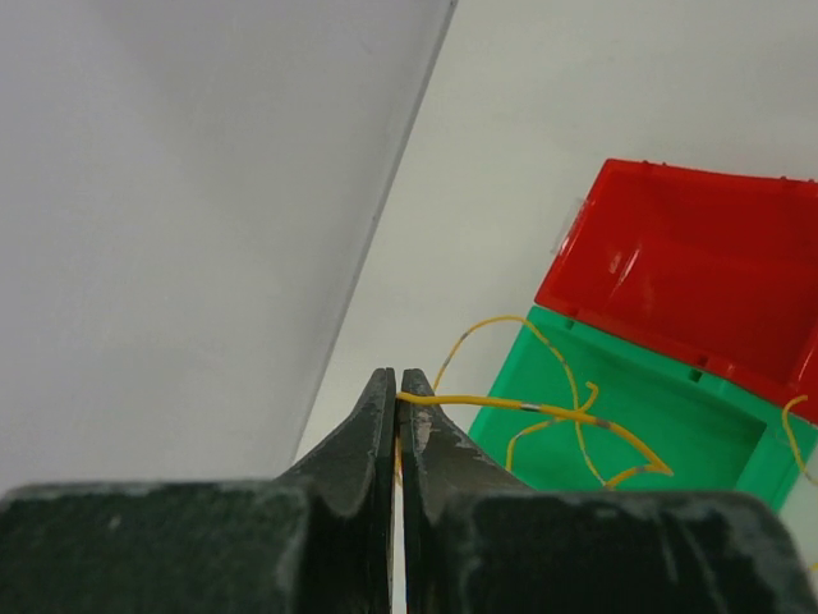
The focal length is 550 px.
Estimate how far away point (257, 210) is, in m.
0.606
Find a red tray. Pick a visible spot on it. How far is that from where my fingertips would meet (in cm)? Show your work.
Where the fingertips would meet: at (400, 377), depth: about 14.9 cm
Red tray: at (735, 269), depth: about 39.0 cm
Ahead = object depth - fingertip depth = 39.0 - 14.9 = 24.1 cm
Right of the fingertips: about 23.5 cm
Down from the fingertips: about -4.7 cm
Distance = sqrt(ahead^2 + right^2 + down^2) = sqrt(24.1^2 + 23.5^2 + (-4.7)^2) = 34.0 cm
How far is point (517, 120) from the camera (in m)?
0.581
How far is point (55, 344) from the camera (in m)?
0.490
